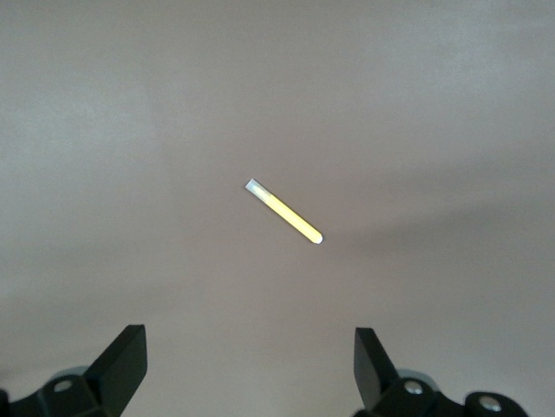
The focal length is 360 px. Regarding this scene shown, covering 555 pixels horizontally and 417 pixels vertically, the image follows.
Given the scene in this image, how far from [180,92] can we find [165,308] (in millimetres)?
314

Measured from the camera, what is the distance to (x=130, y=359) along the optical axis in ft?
0.439

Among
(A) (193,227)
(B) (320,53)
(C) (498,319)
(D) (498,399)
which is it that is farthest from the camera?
(C) (498,319)

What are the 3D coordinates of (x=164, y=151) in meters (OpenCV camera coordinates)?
(-0.155, -0.078, 0.483)

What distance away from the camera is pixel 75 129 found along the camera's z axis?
1.554ft

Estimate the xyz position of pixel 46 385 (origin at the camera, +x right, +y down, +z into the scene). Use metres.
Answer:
(-0.070, 0.053, 0.106)

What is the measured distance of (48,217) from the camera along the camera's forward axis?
49.9 centimetres

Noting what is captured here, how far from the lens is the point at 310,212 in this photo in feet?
1.657

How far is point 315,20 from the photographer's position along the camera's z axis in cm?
45.1

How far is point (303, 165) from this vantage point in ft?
1.609

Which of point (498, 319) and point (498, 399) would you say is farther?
point (498, 319)

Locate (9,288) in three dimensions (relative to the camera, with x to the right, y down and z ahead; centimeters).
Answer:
(-39.8, 11.8, 52.1)

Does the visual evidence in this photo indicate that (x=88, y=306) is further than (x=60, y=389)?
Yes

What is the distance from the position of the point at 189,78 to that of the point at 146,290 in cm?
30.9

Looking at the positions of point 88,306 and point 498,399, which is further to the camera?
point 88,306

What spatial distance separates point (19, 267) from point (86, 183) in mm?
166

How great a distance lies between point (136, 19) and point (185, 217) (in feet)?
0.867

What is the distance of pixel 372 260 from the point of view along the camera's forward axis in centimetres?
52.3

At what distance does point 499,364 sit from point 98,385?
64.5 centimetres

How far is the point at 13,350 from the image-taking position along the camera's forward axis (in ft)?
1.782

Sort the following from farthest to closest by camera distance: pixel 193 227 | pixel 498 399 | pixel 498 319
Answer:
pixel 498 319 → pixel 193 227 → pixel 498 399

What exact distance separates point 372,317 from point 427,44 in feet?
1.295

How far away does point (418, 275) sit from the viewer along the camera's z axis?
53.0 cm
